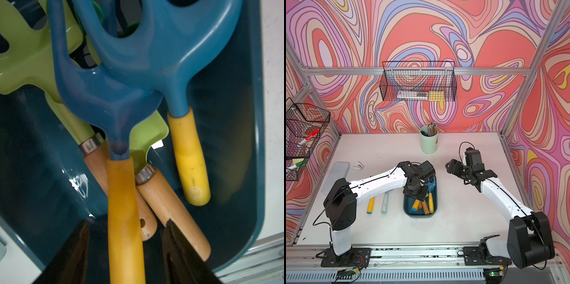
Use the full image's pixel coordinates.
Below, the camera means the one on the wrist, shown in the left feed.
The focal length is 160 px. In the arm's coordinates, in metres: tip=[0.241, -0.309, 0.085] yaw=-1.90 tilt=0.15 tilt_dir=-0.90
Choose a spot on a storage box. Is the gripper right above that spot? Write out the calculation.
Storage box: at (258, 148)
Going straight down, the gripper lands at: (125, 229)
Gap right in the image: about 0.081 m
Gap up in the image: about 0.042 m
Image right, in the arm's axes = (cos(yaw), sin(yaw)) = (cos(-1.90), sin(-1.90)) = (-0.323, -0.946)
Image up, in the arm's axes = (-sin(yaw), cos(yaw)) = (0.946, -0.323)
Move = gap right * image right + gap up * image up = 0.081 * (-0.323, -0.946) + 0.042 * (0.946, -0.323) = (0.014, -0.090) m
Goal = tip + move = (0.241, -0.309) + (0.014, -0.090) = (0.255, -0.399) m
Distance to move = sqrt(0.014^2 + (-0.090)^2) = 0.091 m
Lined up (within 0.02 m)? 0.091 >= 0.02, so no
